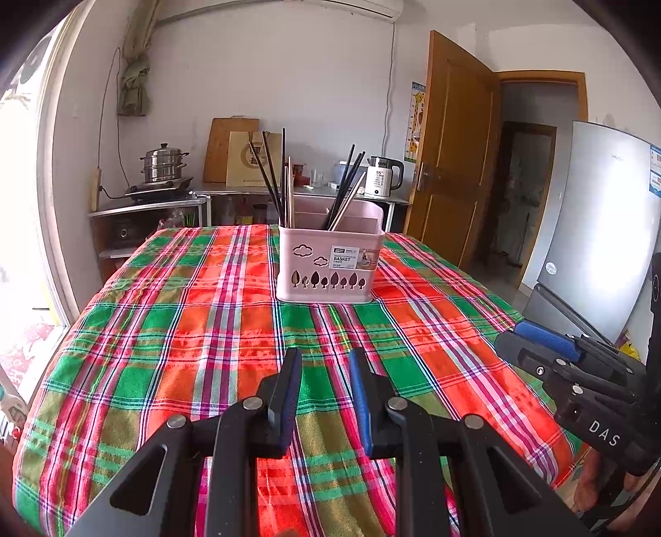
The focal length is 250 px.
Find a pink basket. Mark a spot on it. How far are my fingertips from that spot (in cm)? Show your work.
Where the fingertips would meet: pixel (327, 355), depth ≈ 13.1 cm
Pink basket: pixel (324, 267), depth ≈ 35.4 cm
Ahead = object depth - fingertip depth = 35.4 - 13.1 = 22.3 cm
Right of the fingertips ≈ -0.3 cm
Down from the fingertips ≈ -6.5 cm
Distance = sqrt(ahead^2 + right^2 + down^2) = sqrt(22.3^2 + (-0.3)^2 + (-6.5)^2) = 23.2 cm
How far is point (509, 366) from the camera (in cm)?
27.8
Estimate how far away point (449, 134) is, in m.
1.24
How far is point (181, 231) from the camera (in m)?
0.58
